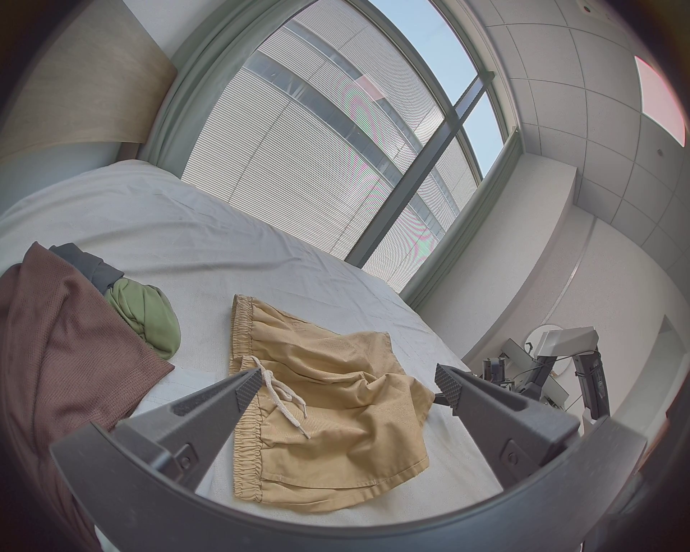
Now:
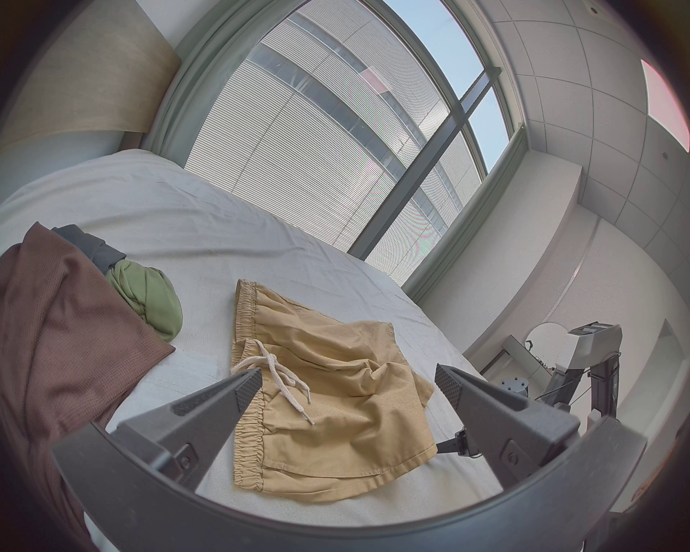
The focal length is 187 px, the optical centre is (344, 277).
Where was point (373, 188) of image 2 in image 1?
[369, 194]
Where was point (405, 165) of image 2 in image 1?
[402, 171]
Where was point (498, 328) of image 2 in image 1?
[497, 331]
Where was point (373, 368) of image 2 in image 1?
[369, 380]
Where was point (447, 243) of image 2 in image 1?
[444, 249]
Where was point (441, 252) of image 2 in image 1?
[438, 257]
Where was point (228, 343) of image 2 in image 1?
[225, 359]
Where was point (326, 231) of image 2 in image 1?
[324, 239]
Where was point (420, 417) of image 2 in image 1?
[414, 428]
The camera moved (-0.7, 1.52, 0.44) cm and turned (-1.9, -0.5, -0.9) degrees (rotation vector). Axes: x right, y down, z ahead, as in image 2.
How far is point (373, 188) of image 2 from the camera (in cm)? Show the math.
In image 1: (369, 194)
Lens distortion: small
Without the rotation = (369, 194) rotated by (1.9, 0.5, 0.9) degrees = (372, 187)
Parallax in x = 372 - 373 = -1 px, too small to triangulate
Depth: about 131.2 cm
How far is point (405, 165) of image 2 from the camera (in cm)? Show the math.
In image 1: (402, 171)
Lens distortion: too large to triangulate
Depth: about 131.9 cm
